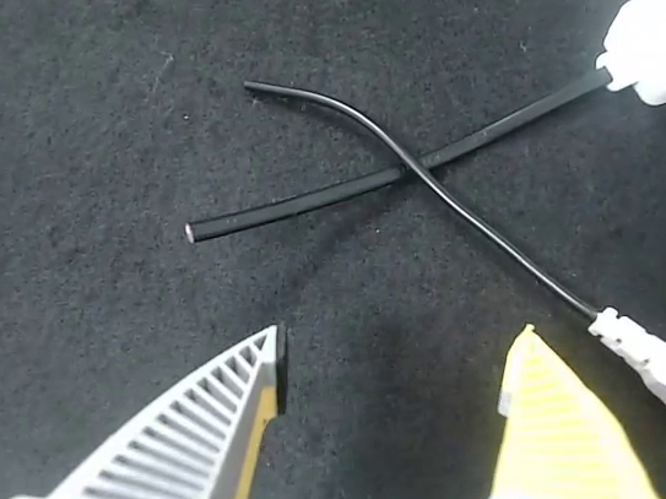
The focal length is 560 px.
Estimate the distance between the camera and the surface at (x=648, y=309).
About 15.2 centimetres.

Find the distance between the surface at (x=261, y=478) and the camera.
About 15.0 centimetres.

Estimate how far from the lens the surface at (x=261, y=483) is.
About 15.0 centimetres.

